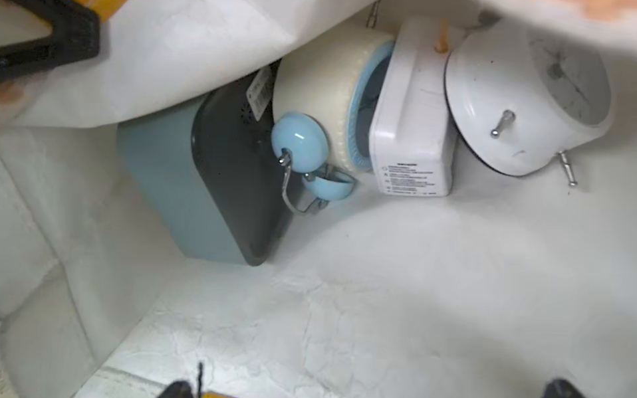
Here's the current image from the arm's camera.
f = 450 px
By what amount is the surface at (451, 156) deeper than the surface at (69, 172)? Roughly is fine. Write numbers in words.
fifty millimetres

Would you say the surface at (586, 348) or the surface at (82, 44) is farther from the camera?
the surface at (586, 348)

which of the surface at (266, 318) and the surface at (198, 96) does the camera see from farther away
the surface at (266, 318)

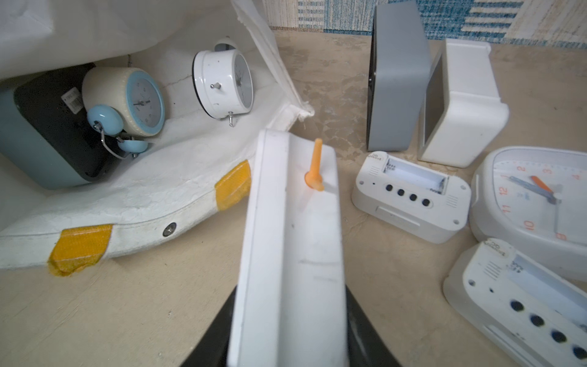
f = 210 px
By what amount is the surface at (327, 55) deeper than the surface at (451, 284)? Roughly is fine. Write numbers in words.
two hundred forty-four millimetres

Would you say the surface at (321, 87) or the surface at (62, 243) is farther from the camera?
the surface at (321, 87)

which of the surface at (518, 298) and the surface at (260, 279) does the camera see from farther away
the surface at (518, 298)

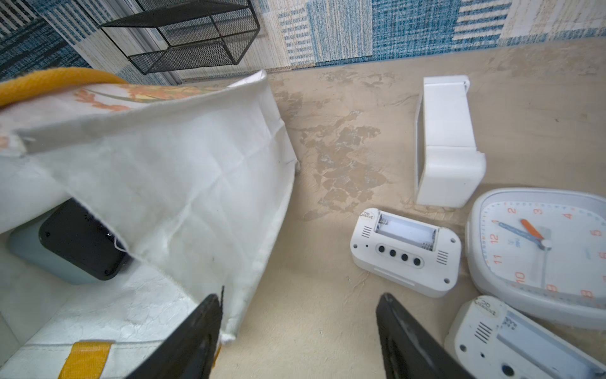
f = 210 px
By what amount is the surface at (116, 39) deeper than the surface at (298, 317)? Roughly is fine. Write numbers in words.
three hundred sixty-five millimetres

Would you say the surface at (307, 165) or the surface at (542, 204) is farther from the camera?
the surface at (307, 165)

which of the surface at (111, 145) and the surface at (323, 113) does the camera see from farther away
the surface at (323, 113)

